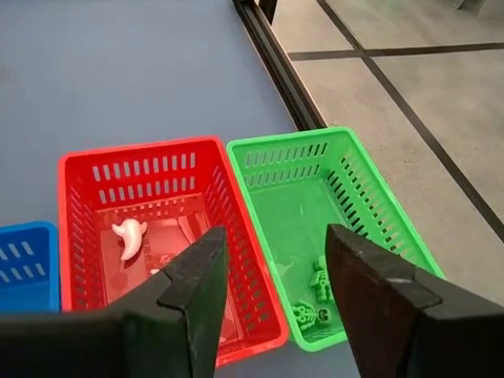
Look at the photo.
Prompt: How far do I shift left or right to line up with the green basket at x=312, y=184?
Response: 2.2 inches to the right

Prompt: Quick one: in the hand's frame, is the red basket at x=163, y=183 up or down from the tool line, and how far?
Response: 1.4 inches down

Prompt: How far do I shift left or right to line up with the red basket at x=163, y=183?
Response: 2.9 inches to the left

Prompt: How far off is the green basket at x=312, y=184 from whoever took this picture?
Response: 12.5 inches

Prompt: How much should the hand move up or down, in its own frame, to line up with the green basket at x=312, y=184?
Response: 2.0 inches down

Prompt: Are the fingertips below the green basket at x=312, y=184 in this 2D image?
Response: yes

